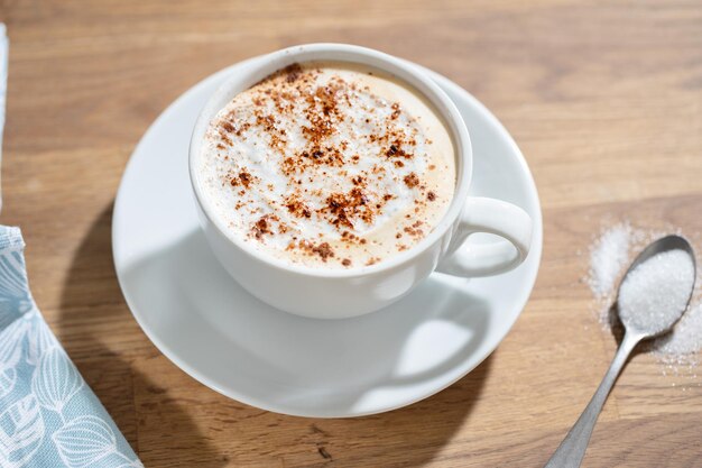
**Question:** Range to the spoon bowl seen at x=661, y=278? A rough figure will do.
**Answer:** Close to 43 cm.

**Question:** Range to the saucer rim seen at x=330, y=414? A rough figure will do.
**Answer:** Somewhere near 37 cm.

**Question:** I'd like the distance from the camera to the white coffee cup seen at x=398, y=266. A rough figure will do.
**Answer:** Somewhere near 36 cm.

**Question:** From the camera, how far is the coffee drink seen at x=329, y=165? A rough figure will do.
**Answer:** The coffee drink seen at x=329, y=165 sits about 39 cm away.

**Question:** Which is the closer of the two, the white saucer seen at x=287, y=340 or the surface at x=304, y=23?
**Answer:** Pretty sure it's the white saucer seen at x=287, y=340.

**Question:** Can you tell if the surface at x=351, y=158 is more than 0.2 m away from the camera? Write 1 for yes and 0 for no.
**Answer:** 1

